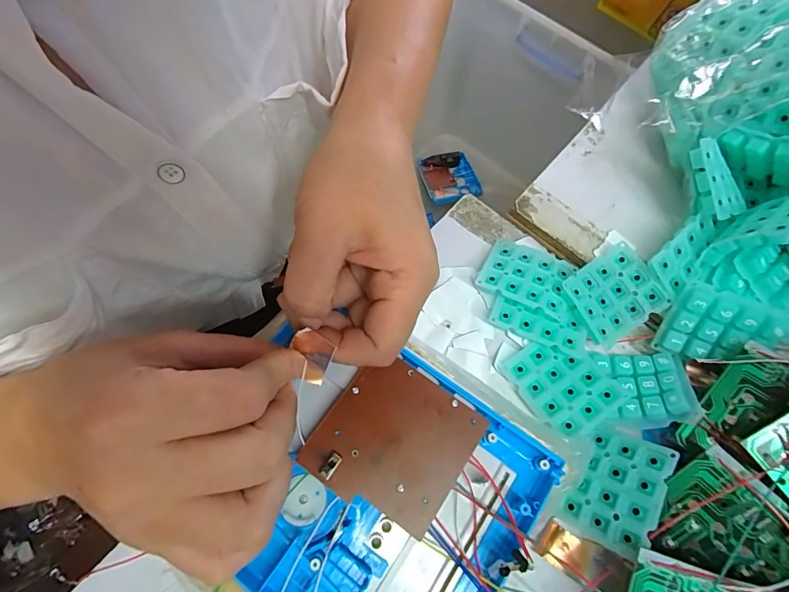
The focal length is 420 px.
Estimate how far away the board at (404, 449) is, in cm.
21.7
